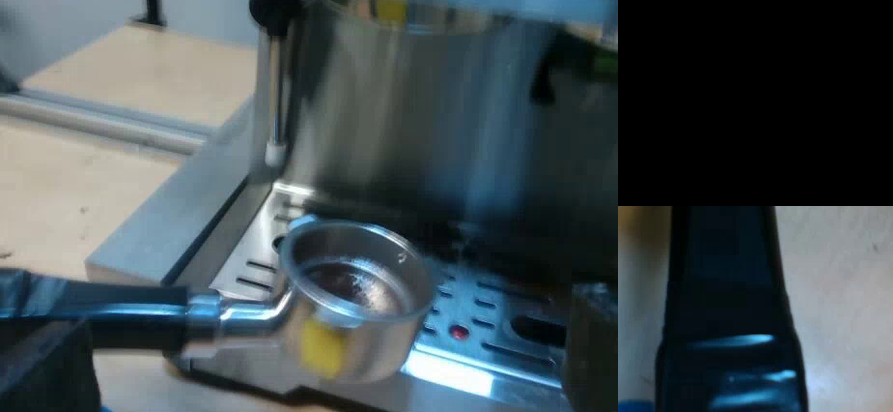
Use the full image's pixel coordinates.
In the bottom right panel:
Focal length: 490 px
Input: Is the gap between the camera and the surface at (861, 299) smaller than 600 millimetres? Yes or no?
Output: yes
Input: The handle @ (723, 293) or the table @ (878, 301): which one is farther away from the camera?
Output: The farther one is the table.
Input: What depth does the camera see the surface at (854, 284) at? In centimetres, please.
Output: Close to 24.9 centimetres.
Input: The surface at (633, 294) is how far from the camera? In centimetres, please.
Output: 23.7 centimetres.
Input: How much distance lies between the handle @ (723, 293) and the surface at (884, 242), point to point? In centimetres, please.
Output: Roughly 18.3 centimetres in a straight line.
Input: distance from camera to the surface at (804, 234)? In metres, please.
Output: Around 0.256 metres.
